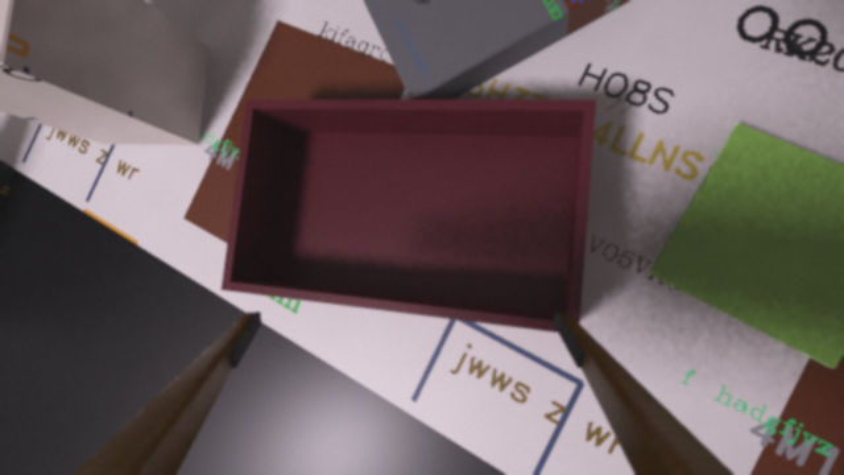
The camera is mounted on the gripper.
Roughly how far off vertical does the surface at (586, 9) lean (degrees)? 1 degree
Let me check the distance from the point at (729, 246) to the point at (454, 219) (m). 0.104 metres
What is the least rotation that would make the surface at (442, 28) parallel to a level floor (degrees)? 0 degrees
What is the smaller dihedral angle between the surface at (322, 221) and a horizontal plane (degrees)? 0 degrees
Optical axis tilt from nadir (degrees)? 16 degrees
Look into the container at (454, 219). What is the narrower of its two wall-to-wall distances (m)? 0.073 metres
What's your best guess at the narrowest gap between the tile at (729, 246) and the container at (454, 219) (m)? 0.027 metres
